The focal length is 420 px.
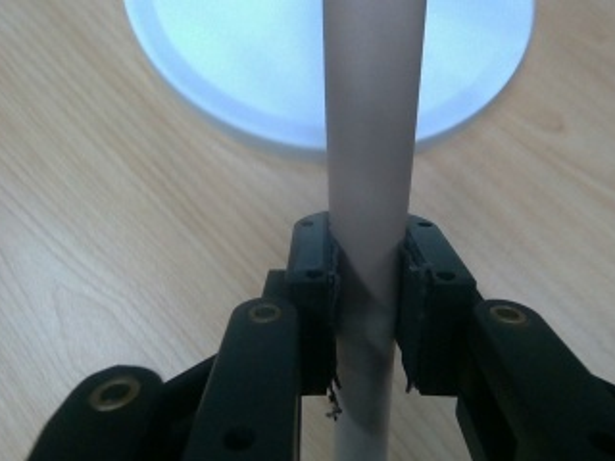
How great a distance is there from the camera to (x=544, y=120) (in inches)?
8.09

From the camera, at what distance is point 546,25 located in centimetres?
22.3

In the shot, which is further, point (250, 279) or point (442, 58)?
point (442, 58)

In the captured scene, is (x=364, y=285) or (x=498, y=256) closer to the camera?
(x=364, y=285)

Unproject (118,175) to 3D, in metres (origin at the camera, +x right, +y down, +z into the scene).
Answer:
(-0.083, -0.024, 0.186)

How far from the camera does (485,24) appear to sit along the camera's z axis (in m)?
0.208

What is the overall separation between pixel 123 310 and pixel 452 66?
0.605 ft

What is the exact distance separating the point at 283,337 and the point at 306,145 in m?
0.129

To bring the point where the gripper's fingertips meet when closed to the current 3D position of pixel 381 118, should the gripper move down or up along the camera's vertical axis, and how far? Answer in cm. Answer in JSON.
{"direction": "up", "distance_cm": 2.5}

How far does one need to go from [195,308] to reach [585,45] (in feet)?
0.795

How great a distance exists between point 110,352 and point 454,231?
152mm

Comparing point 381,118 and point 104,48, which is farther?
point 104,48

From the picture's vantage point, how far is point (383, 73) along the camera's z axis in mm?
66

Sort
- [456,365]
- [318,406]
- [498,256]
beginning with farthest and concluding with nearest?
[498,256], [318,406], [456,365]

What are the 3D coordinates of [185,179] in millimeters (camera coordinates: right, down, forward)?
(-54, -23, 186)

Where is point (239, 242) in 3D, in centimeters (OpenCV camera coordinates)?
(-2.9, 0.5, 17.9)

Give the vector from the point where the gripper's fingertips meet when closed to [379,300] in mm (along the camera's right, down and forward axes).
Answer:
(3, 9, -22)

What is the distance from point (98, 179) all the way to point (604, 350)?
0.231 meters

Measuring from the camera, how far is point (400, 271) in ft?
0.292

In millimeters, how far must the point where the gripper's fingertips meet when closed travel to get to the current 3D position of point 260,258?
74

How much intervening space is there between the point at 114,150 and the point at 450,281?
16.7 cm

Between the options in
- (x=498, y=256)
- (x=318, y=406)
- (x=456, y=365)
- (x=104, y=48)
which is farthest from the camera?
(x=104, y=48)

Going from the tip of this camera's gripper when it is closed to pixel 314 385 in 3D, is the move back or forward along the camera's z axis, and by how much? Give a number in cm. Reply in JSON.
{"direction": "back", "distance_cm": 3.1}

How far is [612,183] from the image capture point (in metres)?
0.198

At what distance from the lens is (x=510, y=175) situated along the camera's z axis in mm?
196

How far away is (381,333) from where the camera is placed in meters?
0.094

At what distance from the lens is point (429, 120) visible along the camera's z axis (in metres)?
0.189
